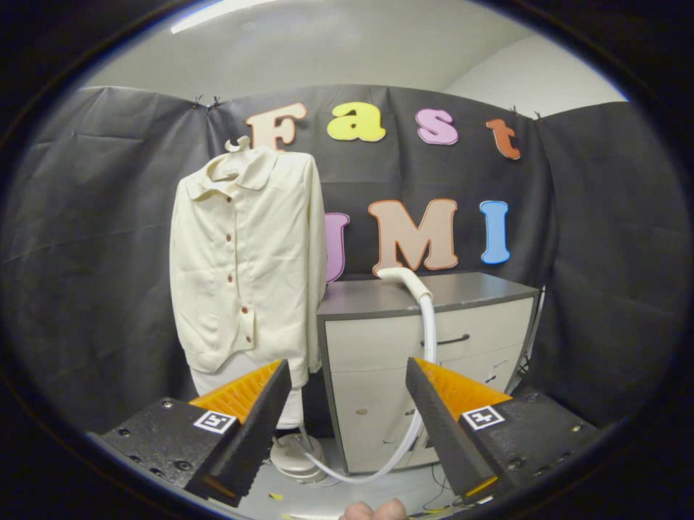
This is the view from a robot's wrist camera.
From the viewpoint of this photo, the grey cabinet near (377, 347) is 449 millimeters away.
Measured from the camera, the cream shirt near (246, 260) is 483 millimeters away.
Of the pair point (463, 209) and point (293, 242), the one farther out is point (463, 209).
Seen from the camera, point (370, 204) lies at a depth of 846 millimeters.
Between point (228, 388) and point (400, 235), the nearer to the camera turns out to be point (228, 388).
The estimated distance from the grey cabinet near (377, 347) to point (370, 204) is 590 millimeters.
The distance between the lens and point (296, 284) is 477 millimeters.
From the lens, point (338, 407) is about 464 millimeters away.
